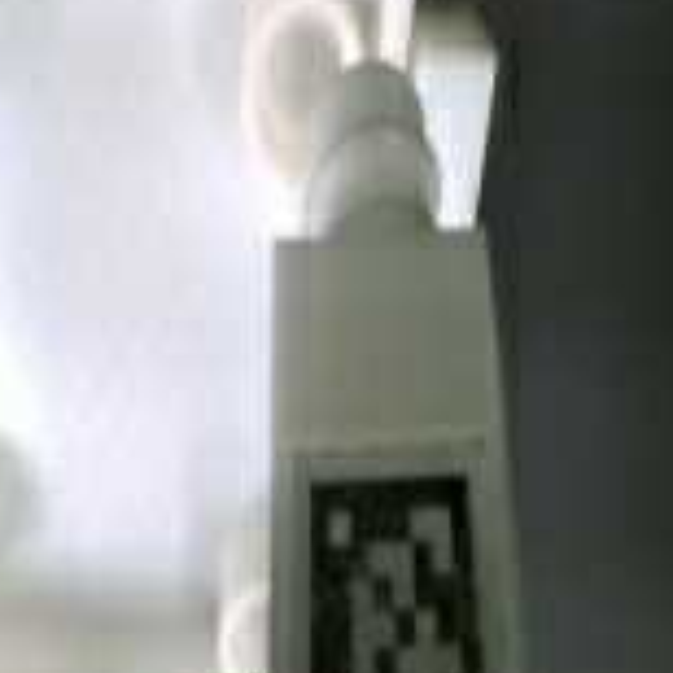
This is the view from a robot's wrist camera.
Find the distance between pixel 482,63 and the camera.
(a) 0.208 m
(b) 0.449 m
(c) 0.970 m
Answer: a
Could you work out the distance between pixel 482,63 and pixel 246,124?
(a) 0.024 m
(b) 0.042 m
(c) 0.123 m
(d) 0.071 m
Answer: d
Which lies at the greater depth: pixel 150,487 or pixel 19,133?
(a) pixel 19,133
(b) pixel 150,487
Answer: b
What distance separates pixel 19,303 from the camera?
(a) 0.219 m
(b) 0.429 m
(c) 0.841 m
(d) 0.112 m
Answer: a
From the camera, how far is pixel 6,159?
(a) 0.208 m
(b) 0.378 m
Answer: a
How far off is pixel 246,124 from whoever took this picture?
(a) 0.106 m
(b) 0.408 m
(c) 0.799 m
(d) 0.208 m
Answer: d
